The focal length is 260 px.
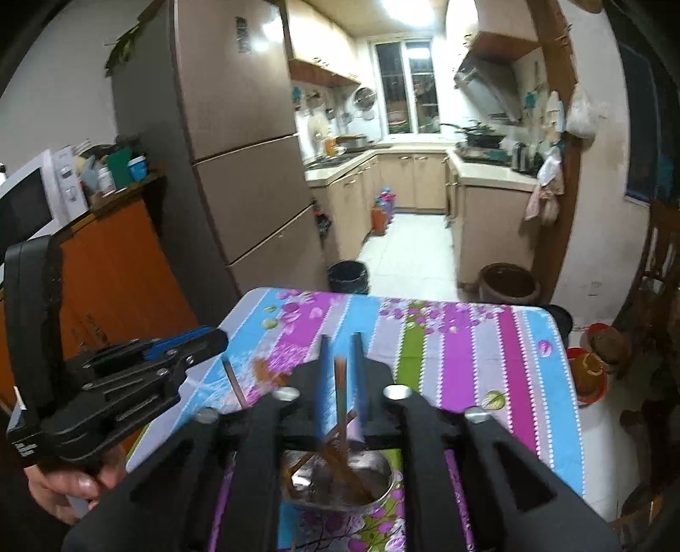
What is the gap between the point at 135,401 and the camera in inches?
3.11

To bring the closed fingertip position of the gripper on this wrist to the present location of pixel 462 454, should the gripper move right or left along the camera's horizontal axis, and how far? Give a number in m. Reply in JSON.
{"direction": "right", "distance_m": 0.034}

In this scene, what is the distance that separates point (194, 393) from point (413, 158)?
288.2cm

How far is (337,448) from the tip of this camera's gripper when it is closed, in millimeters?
153

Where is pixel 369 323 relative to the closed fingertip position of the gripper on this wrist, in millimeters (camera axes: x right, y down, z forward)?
(57, 53, 413)

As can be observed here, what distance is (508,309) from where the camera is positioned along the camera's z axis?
0.498 meters

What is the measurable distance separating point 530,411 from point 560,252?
1.172 metres

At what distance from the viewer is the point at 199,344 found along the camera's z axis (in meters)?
0.152

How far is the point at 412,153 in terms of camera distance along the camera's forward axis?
8.417 feet

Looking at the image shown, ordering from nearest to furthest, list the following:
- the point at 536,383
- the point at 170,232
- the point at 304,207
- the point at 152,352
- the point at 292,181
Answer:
the point at 152,352 < the point at 536,383 < the point at 170,232 < the point at 292,181 < the point at 304,207

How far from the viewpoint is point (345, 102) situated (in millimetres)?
2746

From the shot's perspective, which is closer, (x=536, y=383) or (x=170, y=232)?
(x=536, y=383)

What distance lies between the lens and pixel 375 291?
187.5 centimetres

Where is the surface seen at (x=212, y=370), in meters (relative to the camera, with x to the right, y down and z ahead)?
(-0.272, 0.190, 0.479)

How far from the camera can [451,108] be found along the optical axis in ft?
8.054

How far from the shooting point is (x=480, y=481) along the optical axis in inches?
1.73

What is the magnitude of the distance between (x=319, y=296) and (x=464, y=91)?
10.231 ft

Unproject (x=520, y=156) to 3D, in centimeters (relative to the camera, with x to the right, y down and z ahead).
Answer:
(117.1, -81.3, 126.6)

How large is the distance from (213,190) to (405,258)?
5.850ft

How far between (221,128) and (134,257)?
0.512 m

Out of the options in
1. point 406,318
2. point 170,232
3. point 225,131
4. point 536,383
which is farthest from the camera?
point 170,232

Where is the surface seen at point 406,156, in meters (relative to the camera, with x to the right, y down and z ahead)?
(0.722, -1.383, 2.603)

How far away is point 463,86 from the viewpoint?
2.140m

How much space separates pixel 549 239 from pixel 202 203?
1.657 metres

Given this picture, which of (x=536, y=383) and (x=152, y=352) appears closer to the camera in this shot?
(x=152, y=352)

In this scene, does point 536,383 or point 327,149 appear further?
point 327,149

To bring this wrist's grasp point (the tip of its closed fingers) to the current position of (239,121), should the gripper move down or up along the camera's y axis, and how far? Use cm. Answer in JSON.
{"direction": "up", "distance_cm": 57.2}
